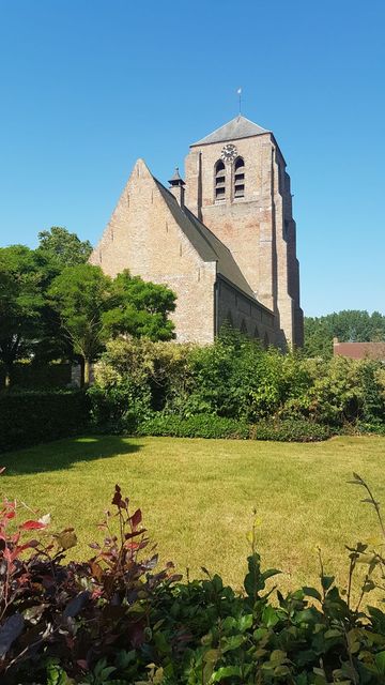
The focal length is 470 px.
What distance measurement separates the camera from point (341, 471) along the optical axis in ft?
29.4

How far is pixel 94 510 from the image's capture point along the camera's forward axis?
234 inches

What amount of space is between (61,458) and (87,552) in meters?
6.04

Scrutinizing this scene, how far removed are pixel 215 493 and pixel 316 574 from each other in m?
3.05

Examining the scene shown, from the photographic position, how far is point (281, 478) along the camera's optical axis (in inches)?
319

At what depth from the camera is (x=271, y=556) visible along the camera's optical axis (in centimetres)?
445

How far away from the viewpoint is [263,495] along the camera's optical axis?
691cm

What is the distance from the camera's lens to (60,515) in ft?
18.8

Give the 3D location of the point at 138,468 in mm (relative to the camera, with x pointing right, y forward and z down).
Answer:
(-1015, 8930, 2363)

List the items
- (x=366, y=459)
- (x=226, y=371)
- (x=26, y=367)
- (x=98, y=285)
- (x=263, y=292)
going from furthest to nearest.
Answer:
(x=263, y=292), (x=26, y=367), (x=98, y=285), (x=226, y=371), (x=366, y=459)

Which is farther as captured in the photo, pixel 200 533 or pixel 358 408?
pixel 358 408

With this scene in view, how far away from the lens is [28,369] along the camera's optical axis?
25078 mm

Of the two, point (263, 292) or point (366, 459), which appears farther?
point (263, 292)

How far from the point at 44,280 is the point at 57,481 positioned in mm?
18324

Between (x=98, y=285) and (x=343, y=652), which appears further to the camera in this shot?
(x=98, y=285)

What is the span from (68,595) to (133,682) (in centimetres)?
38

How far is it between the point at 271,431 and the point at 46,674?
13188 millimetres

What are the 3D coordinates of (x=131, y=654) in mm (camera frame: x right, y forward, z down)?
(-170, 1314, 863)

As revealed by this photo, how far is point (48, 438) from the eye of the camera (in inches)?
528

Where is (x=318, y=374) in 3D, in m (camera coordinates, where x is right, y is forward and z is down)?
(4.21, 15.91, 1.06)

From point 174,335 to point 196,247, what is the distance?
583cm

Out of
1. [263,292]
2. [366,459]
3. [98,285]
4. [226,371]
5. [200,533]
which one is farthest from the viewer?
[263,292]

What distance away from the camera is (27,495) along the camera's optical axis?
676 cm
